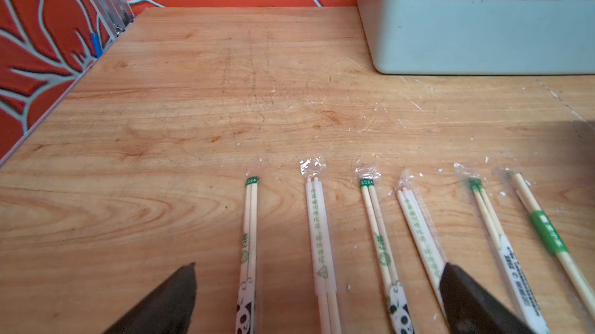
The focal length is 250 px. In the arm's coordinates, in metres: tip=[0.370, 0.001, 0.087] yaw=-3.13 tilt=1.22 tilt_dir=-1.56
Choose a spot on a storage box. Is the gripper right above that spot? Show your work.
Storage box: pixel (552, 1)
Where the gripper would land: (316, 315)
Error right in the picture ≈ 0.208 m
Error up in the picture ≈ 0.201 m
Picture right, in the arm's axes = (cos(yaw), sin(yaw)) = (cos(-3.13), sin(-3.13)) = (-1.000, -0.012)
Picture up, in the arm's axes = (-sin(yaw), cos(yaw)) = (0.012, -1.000)
Move = error right × picture right + error up × picture up = 0.208 × (-1.000, -0.012) + 0.201 × (0.012, -1.000) = (-0.206, -0.203) m
New position = tip + move = (0.370, 0.001) + (-0.206, -0.203) = (0.164, -0.202) m
Distance to move = √((-0.206)² + (-0.203)²) = 0.289 m
Lined up (within 0.02 m)? 0.289 ≥ 0.02, so no
